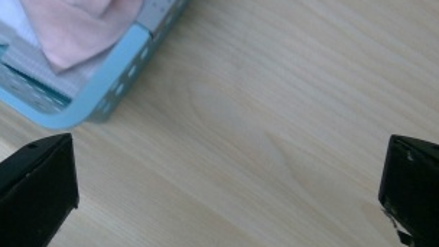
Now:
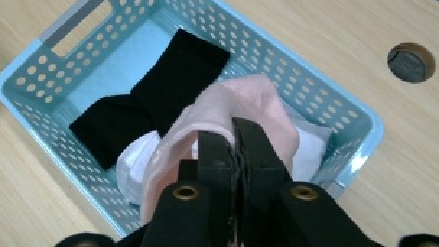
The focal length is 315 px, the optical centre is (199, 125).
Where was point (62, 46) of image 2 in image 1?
out of view
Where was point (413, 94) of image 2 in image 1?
out of view
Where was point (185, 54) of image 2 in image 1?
out of view
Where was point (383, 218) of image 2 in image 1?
[303, 7]
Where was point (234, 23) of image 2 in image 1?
out of view
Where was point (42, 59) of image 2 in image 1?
out of view
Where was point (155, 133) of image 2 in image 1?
out of view
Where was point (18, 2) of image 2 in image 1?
out of view
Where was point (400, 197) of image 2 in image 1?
out of view
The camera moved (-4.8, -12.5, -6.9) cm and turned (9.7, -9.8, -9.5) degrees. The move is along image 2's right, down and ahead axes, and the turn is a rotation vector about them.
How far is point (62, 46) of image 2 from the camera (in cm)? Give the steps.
Same point in image 1: out of view, so can't triangulate
Estimated depth ≈ 40.3 cm
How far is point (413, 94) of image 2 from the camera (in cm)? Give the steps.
Same point in image 1: out of view, so can't triangulate
Estimated depth ≈ 33.6 cm
